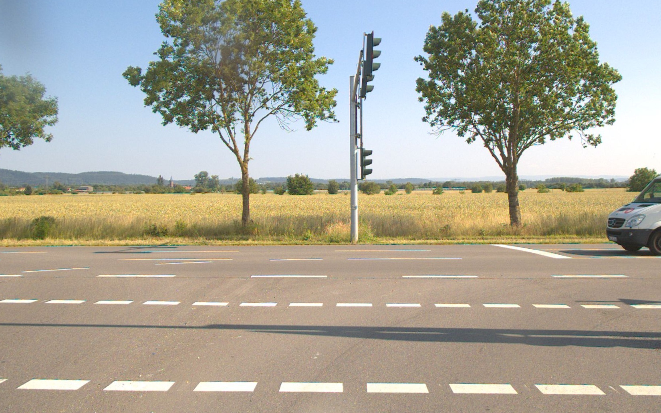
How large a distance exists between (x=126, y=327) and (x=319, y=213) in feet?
111

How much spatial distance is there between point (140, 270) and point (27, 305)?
5.00 m

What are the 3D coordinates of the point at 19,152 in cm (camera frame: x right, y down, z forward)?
(-1761, -296, 3712)

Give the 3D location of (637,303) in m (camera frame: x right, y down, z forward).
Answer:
(4.40, 1.32, 9.18)

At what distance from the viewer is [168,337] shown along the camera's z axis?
718 cm

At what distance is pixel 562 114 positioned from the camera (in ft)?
101

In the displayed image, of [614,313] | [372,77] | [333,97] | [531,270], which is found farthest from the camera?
[333,97]

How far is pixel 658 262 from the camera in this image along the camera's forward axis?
15.3 meters

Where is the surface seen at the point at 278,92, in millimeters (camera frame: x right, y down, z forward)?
(-2574, -5372, 31881)

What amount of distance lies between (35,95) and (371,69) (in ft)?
79.3

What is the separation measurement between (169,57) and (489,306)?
25.4 metres

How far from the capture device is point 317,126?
1369 inches

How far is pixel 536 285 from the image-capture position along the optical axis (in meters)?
11.2

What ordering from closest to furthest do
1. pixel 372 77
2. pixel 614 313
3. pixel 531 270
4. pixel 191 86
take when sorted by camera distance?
1. pixel 614 313
2. pixel 531 270
3. pixel 372 77
4. pixel 191 86

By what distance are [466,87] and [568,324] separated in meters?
26.6

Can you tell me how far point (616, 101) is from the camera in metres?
31.2

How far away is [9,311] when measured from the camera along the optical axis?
8680 mm

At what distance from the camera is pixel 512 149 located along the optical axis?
106 ft

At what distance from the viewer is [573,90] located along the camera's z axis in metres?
34.6

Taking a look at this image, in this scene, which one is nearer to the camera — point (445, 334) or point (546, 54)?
point (445, 334)

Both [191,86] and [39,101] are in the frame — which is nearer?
[191,86]

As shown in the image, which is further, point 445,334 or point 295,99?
point 295,99

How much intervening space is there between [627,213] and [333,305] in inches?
489
